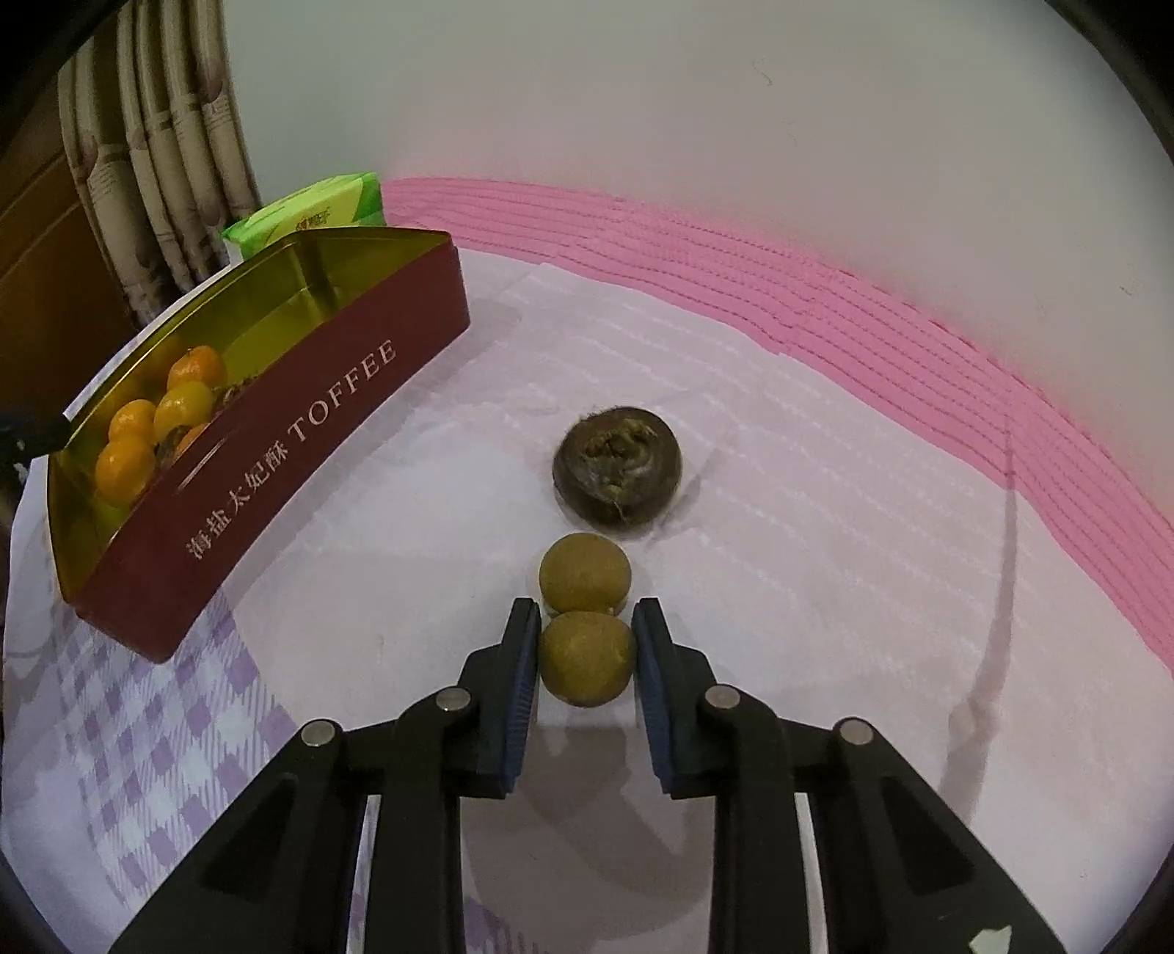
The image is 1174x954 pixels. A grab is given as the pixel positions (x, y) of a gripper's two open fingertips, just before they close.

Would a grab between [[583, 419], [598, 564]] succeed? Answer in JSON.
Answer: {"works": true}

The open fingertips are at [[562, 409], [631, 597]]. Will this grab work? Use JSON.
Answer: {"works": true}

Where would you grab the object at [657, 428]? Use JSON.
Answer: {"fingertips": [[523, 476], [707, 489]]}

